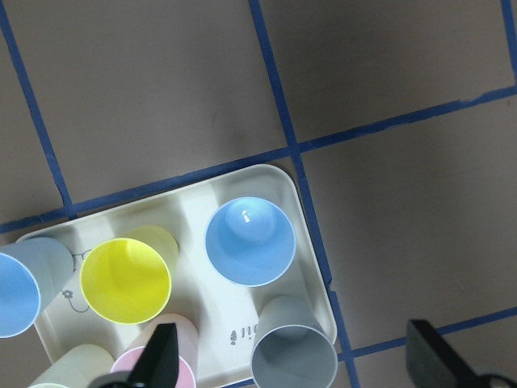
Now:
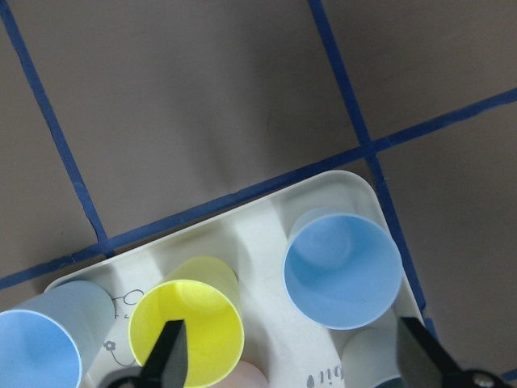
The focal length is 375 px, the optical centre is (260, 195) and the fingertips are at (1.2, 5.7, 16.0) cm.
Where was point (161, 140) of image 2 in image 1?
[123, 126]
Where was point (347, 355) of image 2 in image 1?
[261, 313]
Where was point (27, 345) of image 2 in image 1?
out of view
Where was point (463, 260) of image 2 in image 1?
[363, 247]
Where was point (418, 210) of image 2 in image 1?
[330, 203]
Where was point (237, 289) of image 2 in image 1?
[175, 254]
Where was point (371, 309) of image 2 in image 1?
[272, 274]
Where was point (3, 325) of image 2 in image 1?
out of view
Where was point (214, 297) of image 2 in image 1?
[156, 259]
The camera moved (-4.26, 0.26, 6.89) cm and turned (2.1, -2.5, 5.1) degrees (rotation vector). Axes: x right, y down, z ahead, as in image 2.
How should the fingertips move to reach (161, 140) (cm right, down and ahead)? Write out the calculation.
In image 1: (123, 126)
Lens distortion: small
Corrected for the turn = (123, 126) rotated by (-2.1, 2.5, -5.1) degrees = (137, 152)
Disparity in x = 137 - 161 = -24 px
Pixels from centre = 137 - 260 = -123 px
Depth = (focal length × move right - pixels from centre × move ahead) / disparity = (375 × (-4.26) - (-123) × 6.89) / (-24) = (-1597.5 - (-847.47)) / (-24) = -750.03 / (-24) = 31.3 cm
Right of the camera = (x - centre x) × depth / focal length = (161 - 260) × 31.3 / 375 = -8.3 cm
Down from the camera = (y - centre y) × depth / focal length = (140 - 195) × 31.3 / 375 = -4.6 cm
From the fingertips = (right, down, depth) - fingertips = (-8.3, -4.6, 31.3) - (1.2, 5.7, 16.0) = (-9.5, -10.3, 15.3) cm
If I closed now, would that point be between the fingertips? no
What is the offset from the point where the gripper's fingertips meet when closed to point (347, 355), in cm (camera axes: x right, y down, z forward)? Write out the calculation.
In image 1: (261, 313)
Lens distortion: small
Corrected for the turn = (261, 313) rotated by (-2.1, 2.5, -5.1) degrees = (289, 327)
Disparity in x = 289 - 347 = -58 px
Pixels from centre = 289 - 260 = 29 px
Depth = (focal length × move right - pixels from centre × move ahead) / disparity = (375 × (-4.26) - 29 × 6.89) / (-58) = (-1597.5 - 199.81) / (-58) = -1797.31 / (-58) = 31.0 cm
Right of the camera = (x - centre x) × depth / focal length = (347 - 260) × 31.0 / 375 = 7.2 cm
Down from the camera = (y - centre y) × depth / focal length = (355 - 195) × 31.0 / 375 = 13.2 cm
From the fingertips = (right, down, depth) - fingertips = (7.2, 13.2, 31.0) - (1.2, 5.7, 16.0) = (6.0, 7.5, 15.0) cm
If I closed now, would that point be between the fingertips? no
